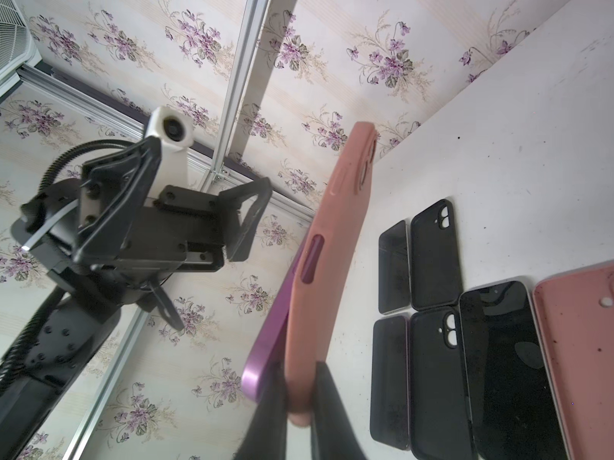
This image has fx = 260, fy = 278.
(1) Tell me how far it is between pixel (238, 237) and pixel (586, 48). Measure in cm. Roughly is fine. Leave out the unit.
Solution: 43
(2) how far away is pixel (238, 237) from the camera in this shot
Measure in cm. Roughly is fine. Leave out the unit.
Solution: 22
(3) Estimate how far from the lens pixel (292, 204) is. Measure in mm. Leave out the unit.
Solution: 938
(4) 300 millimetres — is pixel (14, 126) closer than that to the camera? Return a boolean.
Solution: false
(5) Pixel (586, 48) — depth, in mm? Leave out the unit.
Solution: 305
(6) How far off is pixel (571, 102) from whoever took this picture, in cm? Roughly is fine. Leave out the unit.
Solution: 30
